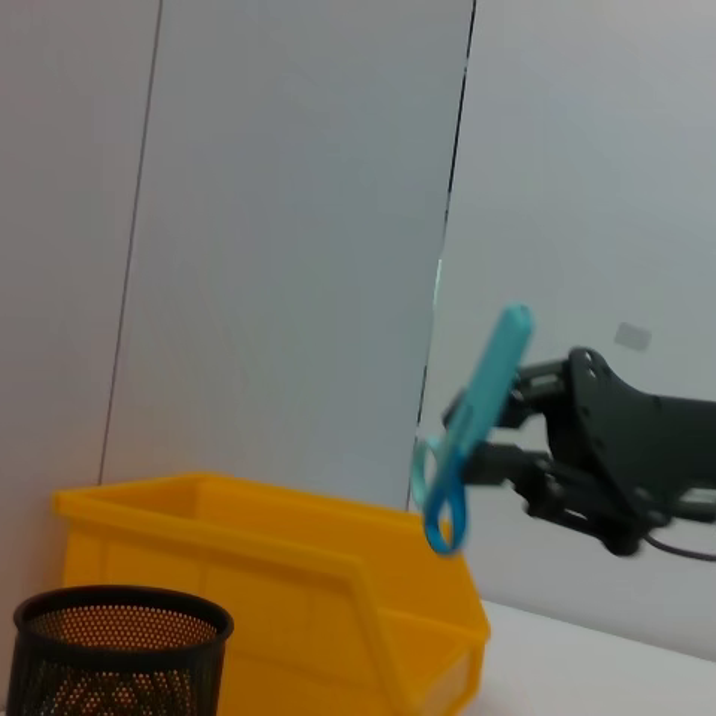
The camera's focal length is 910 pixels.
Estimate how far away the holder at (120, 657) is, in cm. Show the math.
Actual size ≈ 7.5 cm
Opposite edges: (14, 650), (224, 650)
Size in pixels = 224 - 14 = 210 px
Distance from the camera = focal length × actual size / size in pixels = 910 × 7.5 / 210 = 32.5 cm
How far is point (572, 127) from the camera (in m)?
0.852
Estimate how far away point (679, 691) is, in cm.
67.9
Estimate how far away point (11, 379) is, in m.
0.478
